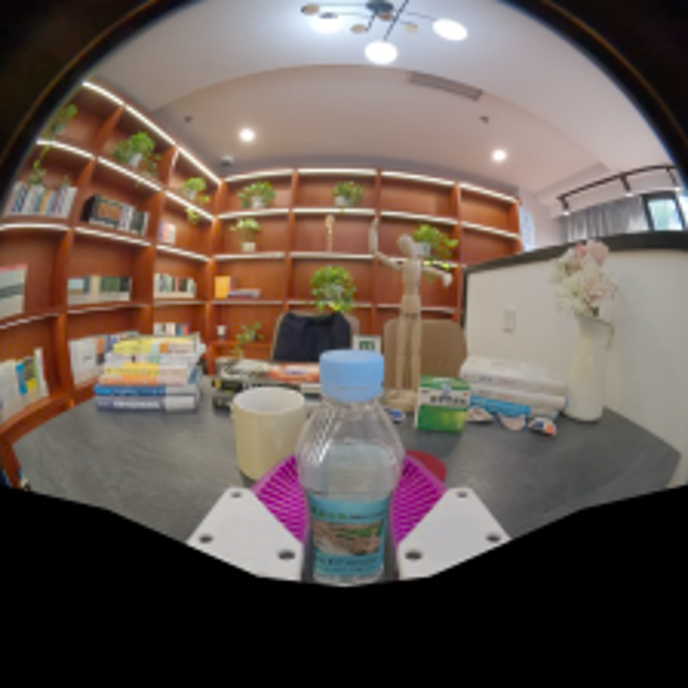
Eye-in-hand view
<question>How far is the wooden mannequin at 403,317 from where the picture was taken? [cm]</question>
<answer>About 49 cm from the camera.</answer>
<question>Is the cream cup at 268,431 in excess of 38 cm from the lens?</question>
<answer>No.</answer>
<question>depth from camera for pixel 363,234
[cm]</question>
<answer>I'd say 235 cm.</answer>
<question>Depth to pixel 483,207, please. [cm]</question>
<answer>Around 229 cm.</answer>
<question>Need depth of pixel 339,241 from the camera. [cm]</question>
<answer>Roughly 236 cm from the viewpoint.</answer>
